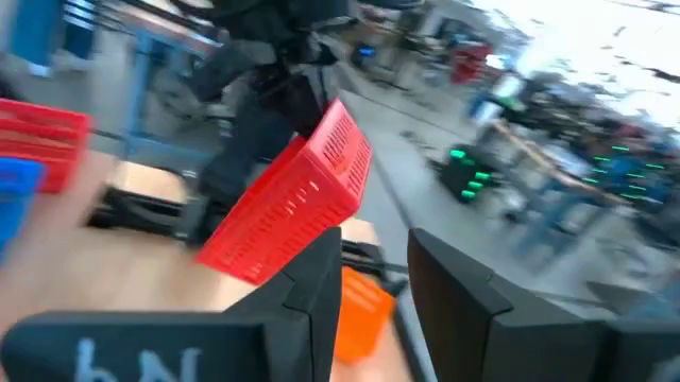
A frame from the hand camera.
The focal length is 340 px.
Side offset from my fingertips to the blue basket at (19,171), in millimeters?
329 millimeters to the left
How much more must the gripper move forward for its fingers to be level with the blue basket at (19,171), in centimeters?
22.5 centimeters
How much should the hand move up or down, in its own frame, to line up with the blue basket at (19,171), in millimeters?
46 millimeters down
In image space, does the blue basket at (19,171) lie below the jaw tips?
no
